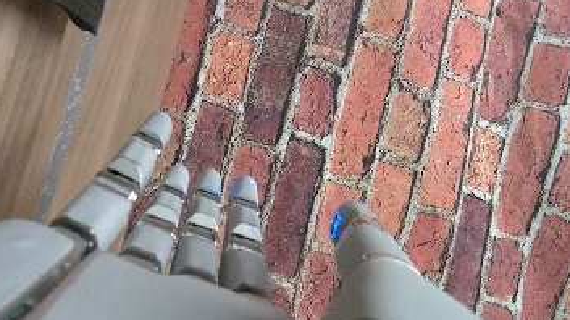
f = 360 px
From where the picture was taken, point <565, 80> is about 62 cm away.
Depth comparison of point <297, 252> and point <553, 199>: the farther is point <553, 199>.
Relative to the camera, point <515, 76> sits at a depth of 62 cm.
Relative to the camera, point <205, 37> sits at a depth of 52 cm.
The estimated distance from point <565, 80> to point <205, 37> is 54 cm.
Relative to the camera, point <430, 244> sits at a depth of 56 cm.
